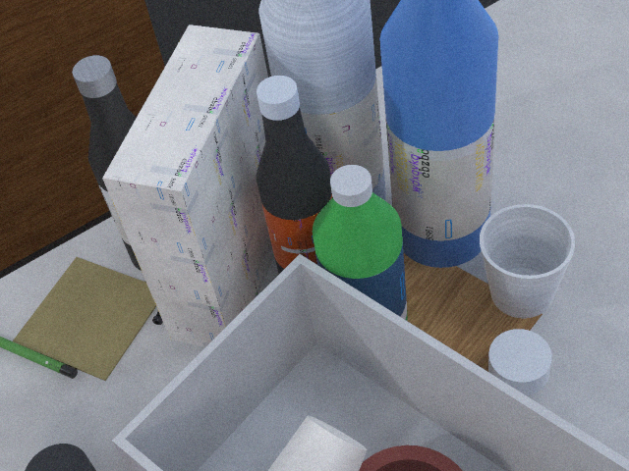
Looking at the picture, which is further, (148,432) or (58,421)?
(58,421)

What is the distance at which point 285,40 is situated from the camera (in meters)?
0.76

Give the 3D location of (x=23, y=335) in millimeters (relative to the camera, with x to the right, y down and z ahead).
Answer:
(-264, 91, 895)

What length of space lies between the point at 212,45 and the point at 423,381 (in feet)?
1.02

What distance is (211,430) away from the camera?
2.556 feet

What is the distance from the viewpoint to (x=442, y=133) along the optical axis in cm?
75.6

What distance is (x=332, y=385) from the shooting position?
827 millimetres

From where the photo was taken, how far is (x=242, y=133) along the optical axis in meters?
0.79

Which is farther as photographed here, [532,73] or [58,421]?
[532,73]

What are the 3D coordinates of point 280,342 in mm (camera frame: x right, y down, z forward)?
(-27, 87, 800)

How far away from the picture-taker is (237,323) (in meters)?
0.73

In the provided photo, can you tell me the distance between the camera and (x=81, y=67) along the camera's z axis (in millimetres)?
764

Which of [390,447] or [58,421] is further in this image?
[58,421]

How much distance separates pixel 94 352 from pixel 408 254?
0.29 m

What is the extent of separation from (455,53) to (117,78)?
141.7 cm

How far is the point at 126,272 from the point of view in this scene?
93.0 centimetres

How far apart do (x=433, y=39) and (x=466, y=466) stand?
0.33 m
